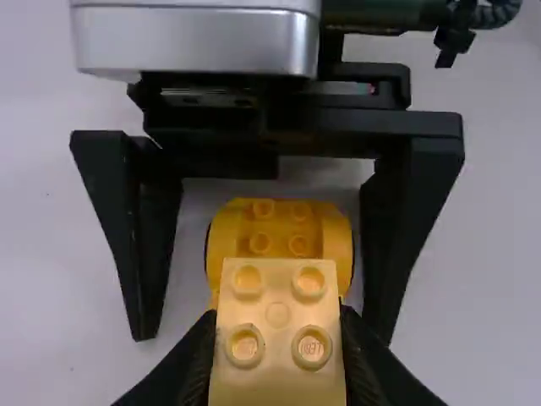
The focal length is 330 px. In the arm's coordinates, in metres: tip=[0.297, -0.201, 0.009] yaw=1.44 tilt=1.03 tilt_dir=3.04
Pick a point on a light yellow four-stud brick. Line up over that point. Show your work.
Light yellow four-stud brick: at (278, 342)
Going straight down, the gripper lands at: (279, 326)
Offset right in the picture ≈ 0.001 m
Offset up in the picture ≈ -0.007 m
Picture right, in the arm's axes = (cos(yaw), sin(yaw)) = (cos(1.44), sin(1.44)) = (0.130, 0.991)
Picture up, in the arm's axes = (-sin(yaw), cos(yaw)) = (-0.991, 0.130)
Move = offset right · picture right + offset up · picture up = 0.001 · (0.130, 0.991) + (-0.007) · (-0.991, 0.130) = (0.007, 0.000) m
Goal = tip + move = (0.297, -0.201) + (0.007, 0.000) = (0.304, -0.201) m
Length of the move = √(0.007² + 0.000²) = 0.007 m
Lined up to begin with (within 0.02 m)? 0.007 < 0.02, so yes
